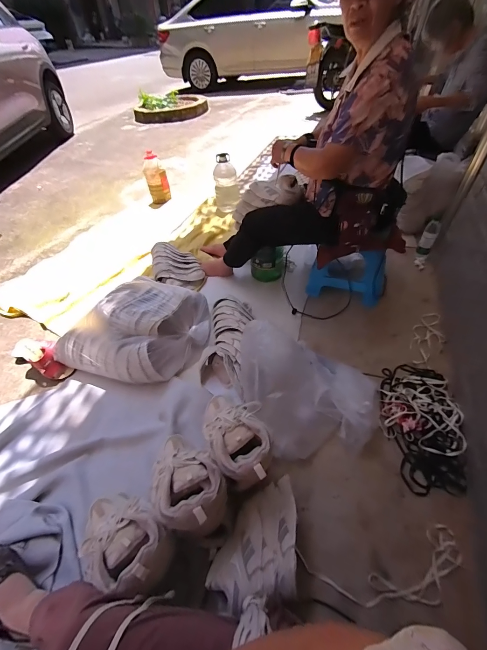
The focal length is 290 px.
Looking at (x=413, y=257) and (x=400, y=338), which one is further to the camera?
(x=413, y=257)

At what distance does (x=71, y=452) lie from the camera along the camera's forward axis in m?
0.934

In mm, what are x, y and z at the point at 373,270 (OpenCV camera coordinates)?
(519, -219, 1177)

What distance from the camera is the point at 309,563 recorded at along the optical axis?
28.27 inches

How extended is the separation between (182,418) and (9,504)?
0.513 metres

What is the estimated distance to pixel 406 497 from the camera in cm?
79.8

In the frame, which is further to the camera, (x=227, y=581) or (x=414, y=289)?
(x=414, y=289)

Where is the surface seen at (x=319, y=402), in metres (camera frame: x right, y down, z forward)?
(0.233, 0.238, 0.904)

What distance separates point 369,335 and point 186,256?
0.940 m

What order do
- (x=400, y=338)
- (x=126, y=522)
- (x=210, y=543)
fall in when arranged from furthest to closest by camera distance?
(x=400, y=338) → (x=210, y=543) → (x=126, y=522)

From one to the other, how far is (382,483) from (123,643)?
2.308 feet

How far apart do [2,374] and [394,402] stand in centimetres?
154.3

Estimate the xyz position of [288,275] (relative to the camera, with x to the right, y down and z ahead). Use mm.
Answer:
(228, -250, 1495)

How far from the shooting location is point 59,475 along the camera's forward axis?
89.2 centimetres

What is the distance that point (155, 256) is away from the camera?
1502mm

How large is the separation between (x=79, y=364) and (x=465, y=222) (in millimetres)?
1679

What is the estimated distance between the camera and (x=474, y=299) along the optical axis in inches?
37.93

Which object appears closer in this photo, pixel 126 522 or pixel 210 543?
pixel 126 522

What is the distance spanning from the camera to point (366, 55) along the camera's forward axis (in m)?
0.828

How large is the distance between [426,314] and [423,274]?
0.301m

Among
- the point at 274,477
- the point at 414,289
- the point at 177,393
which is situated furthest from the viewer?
the point at 414,289

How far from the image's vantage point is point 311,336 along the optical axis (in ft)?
3.994

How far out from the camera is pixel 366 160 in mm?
918
